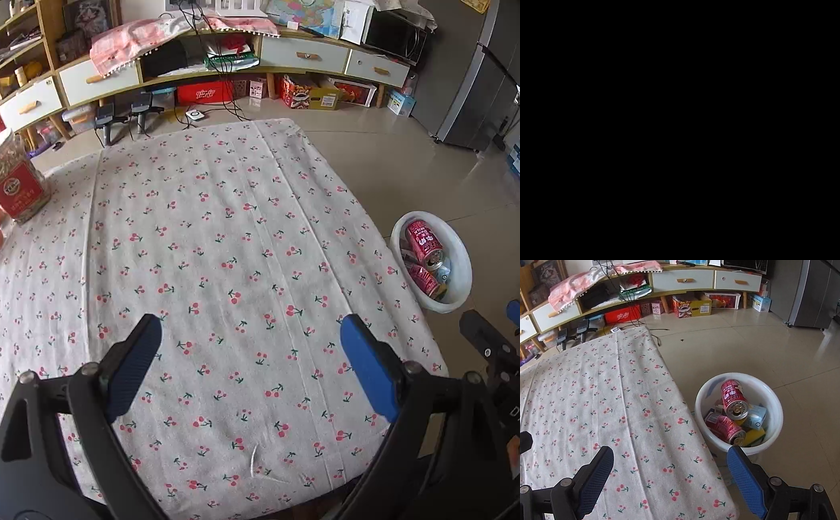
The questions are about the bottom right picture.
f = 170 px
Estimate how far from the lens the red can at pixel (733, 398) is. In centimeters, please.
Around 30.9cm
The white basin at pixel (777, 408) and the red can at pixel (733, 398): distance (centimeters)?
Around 10.5cm
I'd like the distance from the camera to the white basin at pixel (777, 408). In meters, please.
Around 0.310m
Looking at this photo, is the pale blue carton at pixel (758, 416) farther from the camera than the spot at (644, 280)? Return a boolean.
False
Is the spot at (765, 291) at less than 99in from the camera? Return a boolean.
True
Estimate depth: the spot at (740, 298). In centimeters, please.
Around 130.9cm
